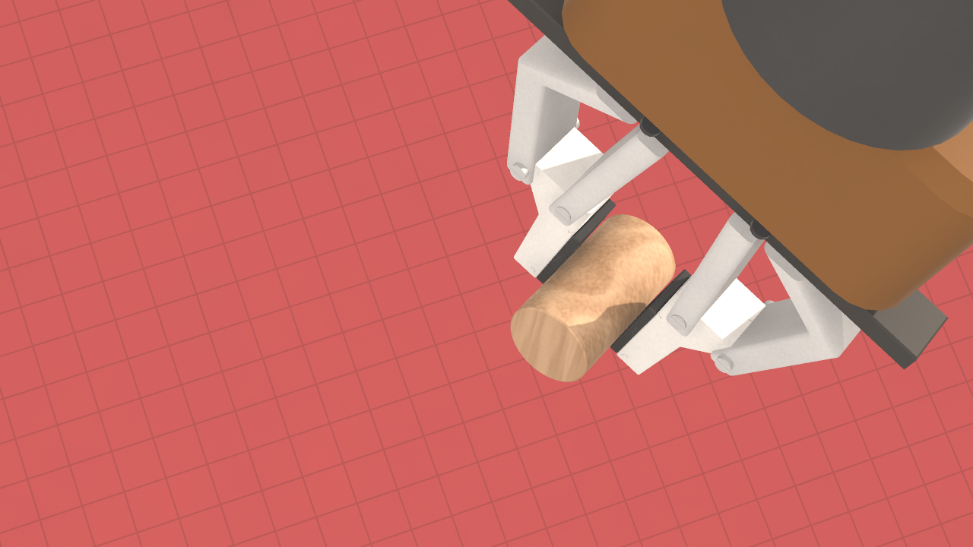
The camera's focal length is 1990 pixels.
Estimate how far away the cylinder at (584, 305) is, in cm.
52.7
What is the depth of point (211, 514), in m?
1.404
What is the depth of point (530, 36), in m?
1.524
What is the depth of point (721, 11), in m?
0.412
